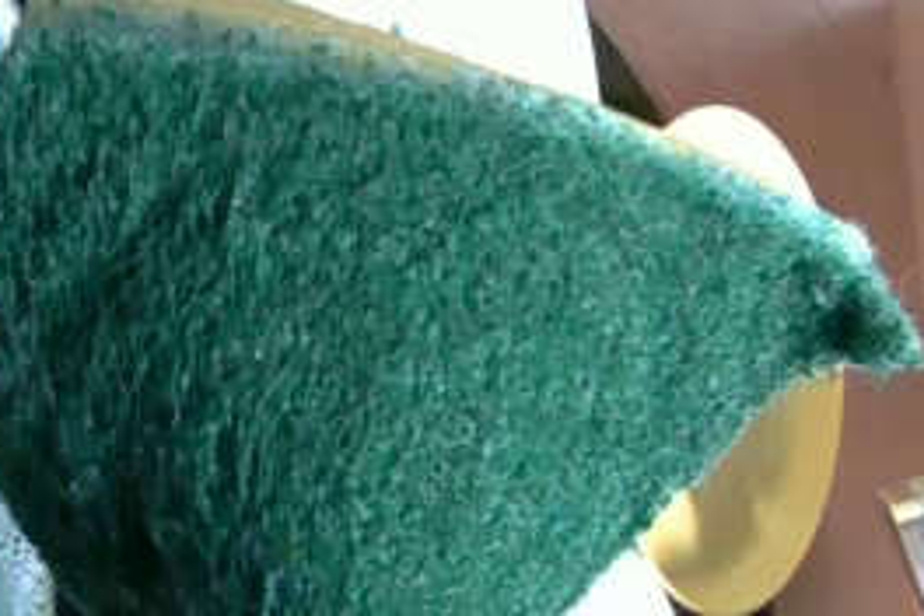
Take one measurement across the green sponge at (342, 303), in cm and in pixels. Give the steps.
Actual span ≈ 5.2 cm
Edge pixels: (54, 570), (563, 99)
Span in the image = √((563 - 54)² + (570 - 99)²) = 693 px
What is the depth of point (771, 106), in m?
0.64
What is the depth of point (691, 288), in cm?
8.0
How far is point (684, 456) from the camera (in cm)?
8.4
